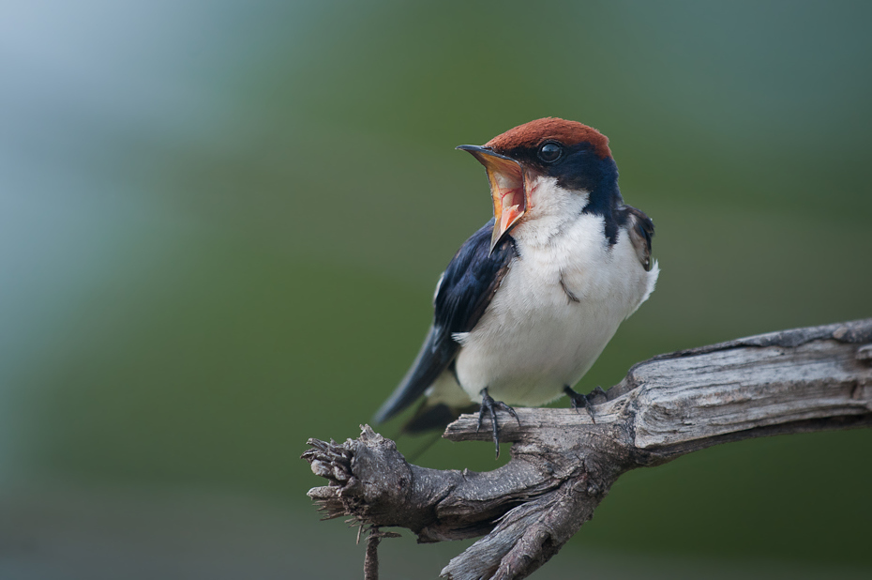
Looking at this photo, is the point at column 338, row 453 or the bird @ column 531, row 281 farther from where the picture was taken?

bird @ column 531, row 281

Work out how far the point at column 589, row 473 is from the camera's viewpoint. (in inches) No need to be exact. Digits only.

7

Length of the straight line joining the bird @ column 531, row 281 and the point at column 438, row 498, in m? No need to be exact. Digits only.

0.05

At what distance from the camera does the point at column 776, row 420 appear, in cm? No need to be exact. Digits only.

16

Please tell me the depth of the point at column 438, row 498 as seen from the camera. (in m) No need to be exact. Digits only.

0.17

